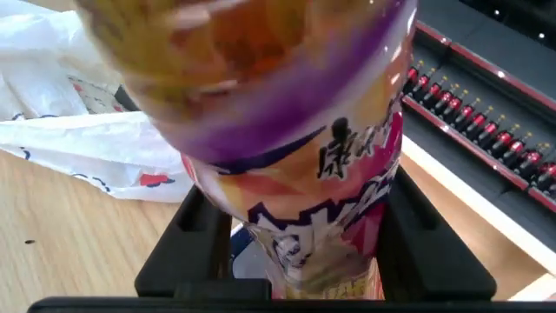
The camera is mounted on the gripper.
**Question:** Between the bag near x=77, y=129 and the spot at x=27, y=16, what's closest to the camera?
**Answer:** The bag near x=77, y=129 is closer.

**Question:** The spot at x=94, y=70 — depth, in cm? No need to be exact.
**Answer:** Roughly 36 cm from the viewpoint.

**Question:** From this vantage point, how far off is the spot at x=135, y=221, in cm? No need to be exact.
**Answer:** Close to 23 cm.

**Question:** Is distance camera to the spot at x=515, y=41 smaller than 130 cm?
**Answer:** no

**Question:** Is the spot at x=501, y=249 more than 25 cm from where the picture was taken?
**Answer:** yes

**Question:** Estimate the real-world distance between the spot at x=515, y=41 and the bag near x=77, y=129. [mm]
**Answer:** Somewhere around 2950 mm.

